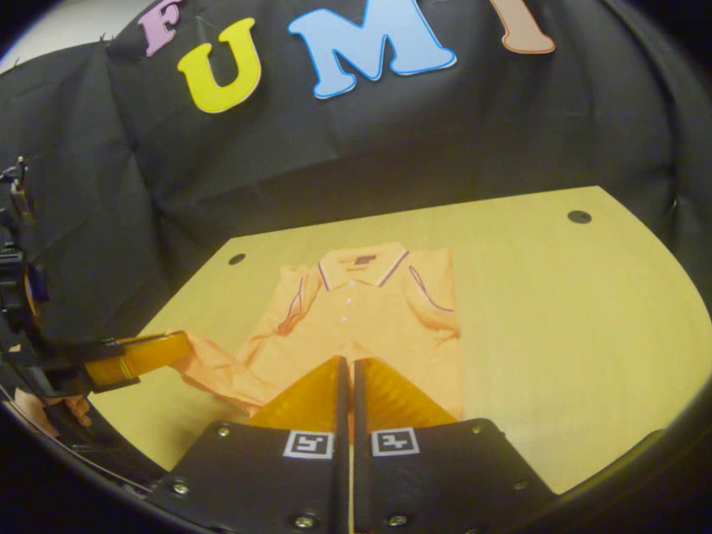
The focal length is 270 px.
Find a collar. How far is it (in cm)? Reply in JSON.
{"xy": [382, 257], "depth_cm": 49.0}
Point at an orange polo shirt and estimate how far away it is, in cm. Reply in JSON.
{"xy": [364, 306], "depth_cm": 40.1}
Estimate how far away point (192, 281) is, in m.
0.64
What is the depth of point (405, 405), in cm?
8.9
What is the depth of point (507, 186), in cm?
57.2
